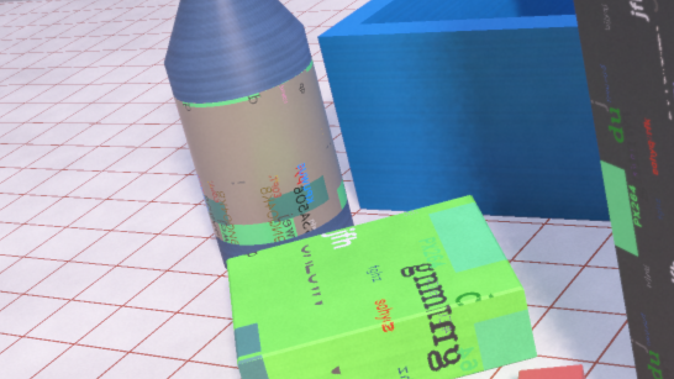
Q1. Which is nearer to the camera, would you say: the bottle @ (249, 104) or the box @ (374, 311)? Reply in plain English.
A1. I'd say the box.

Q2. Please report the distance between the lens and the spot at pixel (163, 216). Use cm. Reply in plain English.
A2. Maybe 60.4 cm.

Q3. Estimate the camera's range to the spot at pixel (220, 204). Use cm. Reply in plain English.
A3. The camera is 51.7 cm from the spot at pixel (220, 204).

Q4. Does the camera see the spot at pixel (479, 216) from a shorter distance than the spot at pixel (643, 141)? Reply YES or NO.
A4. NO

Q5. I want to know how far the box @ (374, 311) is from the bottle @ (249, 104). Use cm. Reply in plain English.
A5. About 10.6 cm apart.

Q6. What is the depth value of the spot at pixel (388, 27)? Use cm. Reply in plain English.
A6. It's about 52.2 cm away.

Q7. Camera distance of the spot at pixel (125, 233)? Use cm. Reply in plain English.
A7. Approximately 59.7 cm.

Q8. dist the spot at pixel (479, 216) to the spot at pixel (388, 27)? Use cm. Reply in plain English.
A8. Roughly 9.3 cm in a straight line.

